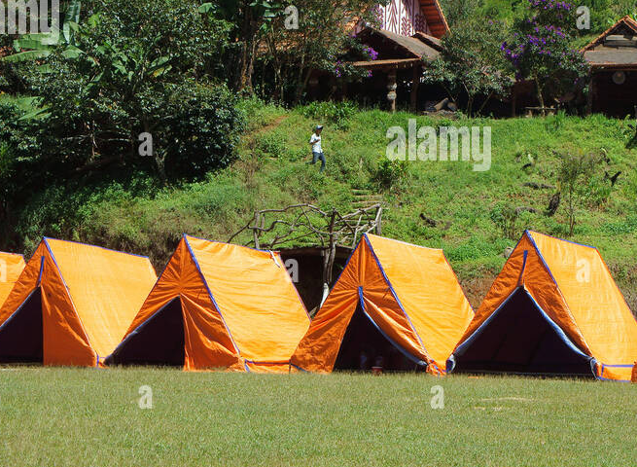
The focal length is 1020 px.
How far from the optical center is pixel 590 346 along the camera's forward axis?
18430mm

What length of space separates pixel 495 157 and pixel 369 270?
13325 mm

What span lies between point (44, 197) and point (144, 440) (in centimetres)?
2227

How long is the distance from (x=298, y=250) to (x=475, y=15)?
30975 millimetres

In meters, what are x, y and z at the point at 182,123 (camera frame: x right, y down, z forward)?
(-4.07, -3.35, 31.50)

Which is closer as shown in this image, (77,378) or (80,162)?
(77,378)

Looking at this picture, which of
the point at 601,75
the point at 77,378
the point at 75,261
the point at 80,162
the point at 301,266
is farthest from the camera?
the point at 601,75

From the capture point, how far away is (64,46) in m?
32.3

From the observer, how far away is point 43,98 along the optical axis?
30.7 m

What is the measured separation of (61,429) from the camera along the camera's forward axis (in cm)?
1093

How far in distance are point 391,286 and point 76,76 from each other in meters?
14.7

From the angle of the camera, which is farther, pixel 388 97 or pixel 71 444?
pixel 388 97

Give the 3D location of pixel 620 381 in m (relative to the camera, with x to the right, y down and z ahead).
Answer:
(5.40, 2.67, 17.98)

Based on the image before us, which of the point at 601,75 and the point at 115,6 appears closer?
the point at 115,6

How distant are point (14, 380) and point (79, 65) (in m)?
16.0

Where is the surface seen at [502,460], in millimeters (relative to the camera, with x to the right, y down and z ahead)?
(1743, 2155, 9673)

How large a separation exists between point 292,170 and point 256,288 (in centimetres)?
1077

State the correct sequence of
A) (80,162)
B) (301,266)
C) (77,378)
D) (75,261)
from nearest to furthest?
(77,378)
(75,261)
(301,266)
(80,162)

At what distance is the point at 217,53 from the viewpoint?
35669 mm

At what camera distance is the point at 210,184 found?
31.5m

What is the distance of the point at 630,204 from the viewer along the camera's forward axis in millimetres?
28095

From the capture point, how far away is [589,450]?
10203 mm

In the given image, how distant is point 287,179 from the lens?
3144 centimetres
